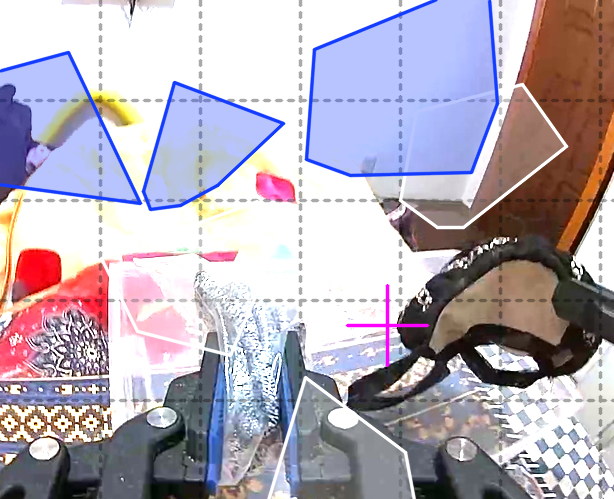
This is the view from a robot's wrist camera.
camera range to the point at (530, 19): 1693 mm.
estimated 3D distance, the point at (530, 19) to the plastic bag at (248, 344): 2505 mm.
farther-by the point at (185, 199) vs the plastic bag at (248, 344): 530 mm.
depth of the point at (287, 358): 108 mm.
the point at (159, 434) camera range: 70 mm.
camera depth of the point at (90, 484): 57 mm.
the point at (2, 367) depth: 229 mm.
